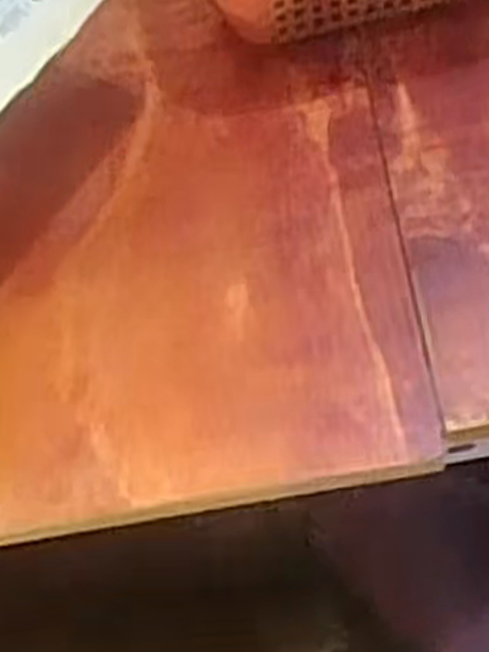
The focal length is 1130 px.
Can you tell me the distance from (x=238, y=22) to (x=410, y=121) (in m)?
0.106

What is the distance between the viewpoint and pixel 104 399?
0.505 m

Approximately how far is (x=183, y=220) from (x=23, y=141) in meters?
0.093

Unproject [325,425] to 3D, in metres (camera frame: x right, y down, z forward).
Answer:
(0.034, 0.042, 0.483)

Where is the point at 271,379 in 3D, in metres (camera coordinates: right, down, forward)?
(0.012, 0.023, 0.497)

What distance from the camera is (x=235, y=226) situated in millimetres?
541

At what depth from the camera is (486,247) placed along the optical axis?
1.693 ft

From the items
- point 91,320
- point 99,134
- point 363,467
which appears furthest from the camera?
point 99,134

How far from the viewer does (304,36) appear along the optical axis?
1.937 ft

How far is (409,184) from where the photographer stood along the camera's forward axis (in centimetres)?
54.1

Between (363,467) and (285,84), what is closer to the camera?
(363,467)

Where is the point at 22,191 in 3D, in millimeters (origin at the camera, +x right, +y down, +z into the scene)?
(-110, -67, 569)

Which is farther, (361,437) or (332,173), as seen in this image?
(332,173)

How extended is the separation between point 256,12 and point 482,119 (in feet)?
0.423

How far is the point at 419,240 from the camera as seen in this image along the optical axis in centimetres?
52.3

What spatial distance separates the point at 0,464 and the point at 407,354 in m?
0.178

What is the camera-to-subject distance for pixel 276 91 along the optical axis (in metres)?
0.579

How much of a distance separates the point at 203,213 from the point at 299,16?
121mm

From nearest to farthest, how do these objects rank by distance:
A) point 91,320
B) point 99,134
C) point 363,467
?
1. point 363,467
2. point 91,320
3. point 99,134

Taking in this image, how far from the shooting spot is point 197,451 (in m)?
0.487

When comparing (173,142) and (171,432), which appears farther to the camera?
(173,142)

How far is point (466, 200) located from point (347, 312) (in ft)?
0.272

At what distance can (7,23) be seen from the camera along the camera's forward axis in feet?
1.656
